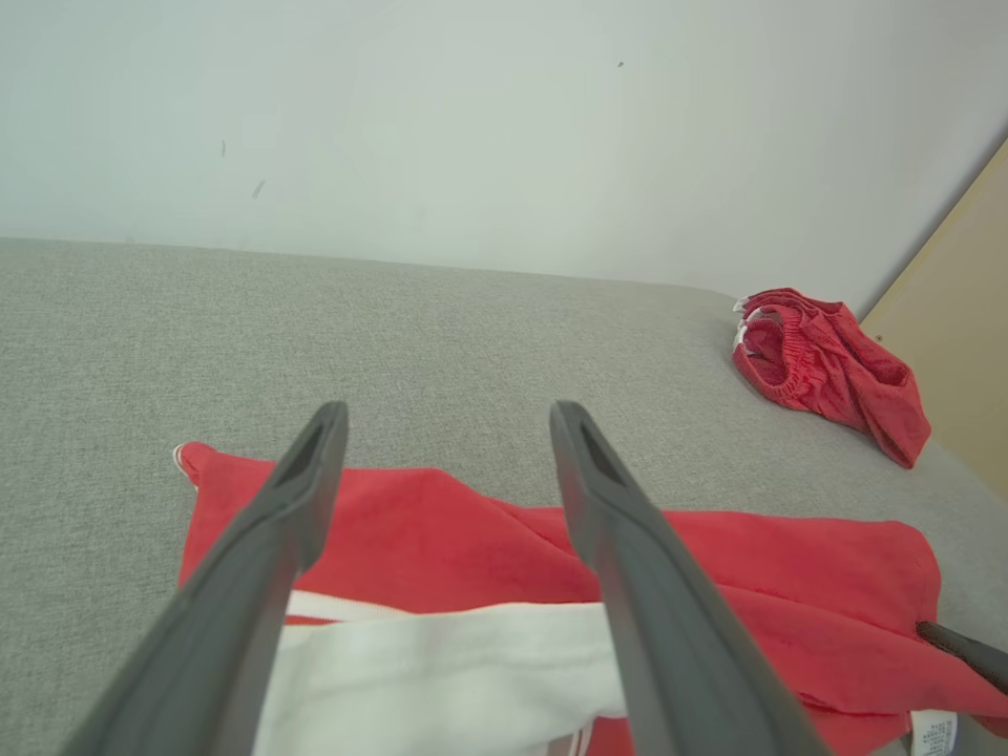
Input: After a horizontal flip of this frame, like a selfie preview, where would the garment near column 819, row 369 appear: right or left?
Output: left
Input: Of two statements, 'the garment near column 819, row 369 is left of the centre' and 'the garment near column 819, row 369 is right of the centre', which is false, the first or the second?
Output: the first
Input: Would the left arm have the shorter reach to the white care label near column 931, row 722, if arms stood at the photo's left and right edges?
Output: no
